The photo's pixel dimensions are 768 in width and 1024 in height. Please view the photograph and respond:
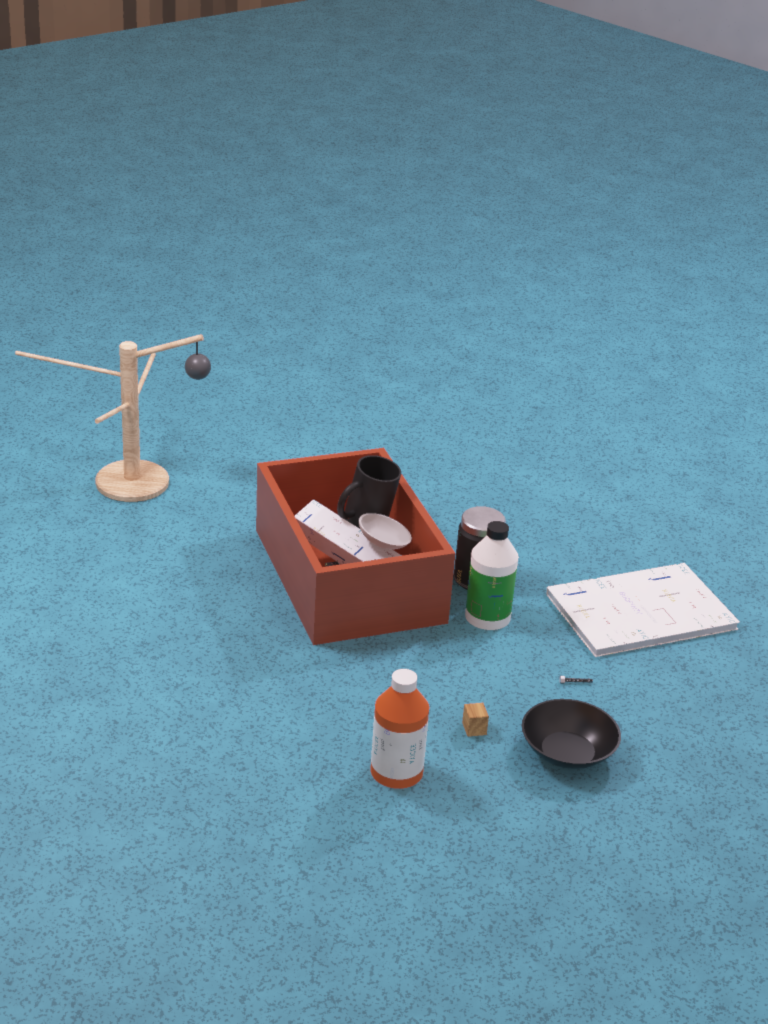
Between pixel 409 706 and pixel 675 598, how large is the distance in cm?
58.1

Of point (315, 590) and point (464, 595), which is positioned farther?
point (464, 595)

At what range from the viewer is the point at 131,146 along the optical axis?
3811 millimetres

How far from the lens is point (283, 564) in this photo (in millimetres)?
2236

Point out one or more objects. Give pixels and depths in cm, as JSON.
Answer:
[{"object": "bottle", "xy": [492, 579], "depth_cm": 214.4}, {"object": "block", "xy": [475, 719], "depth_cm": 197.6}]

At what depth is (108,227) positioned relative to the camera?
336.2cm

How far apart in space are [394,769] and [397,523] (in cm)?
45.9

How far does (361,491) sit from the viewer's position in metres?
2.223

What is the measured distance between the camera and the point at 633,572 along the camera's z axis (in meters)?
2.312

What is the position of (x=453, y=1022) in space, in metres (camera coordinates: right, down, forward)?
(0.072, 0.528, 1.603)

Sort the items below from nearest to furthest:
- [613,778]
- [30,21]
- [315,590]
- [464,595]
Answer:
[613,778]
[315,590]
[464,595]
[30,21]

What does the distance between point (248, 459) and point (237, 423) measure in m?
0.123

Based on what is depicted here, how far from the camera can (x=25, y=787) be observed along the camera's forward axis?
6.110 feet

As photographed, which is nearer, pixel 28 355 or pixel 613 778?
pixel 613 778

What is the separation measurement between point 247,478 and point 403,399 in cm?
39.5

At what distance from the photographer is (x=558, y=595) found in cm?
224.9

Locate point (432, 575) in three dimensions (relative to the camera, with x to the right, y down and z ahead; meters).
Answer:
(0.067, 0.088, 2.141)

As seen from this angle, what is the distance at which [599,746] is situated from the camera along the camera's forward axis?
6.484 ft
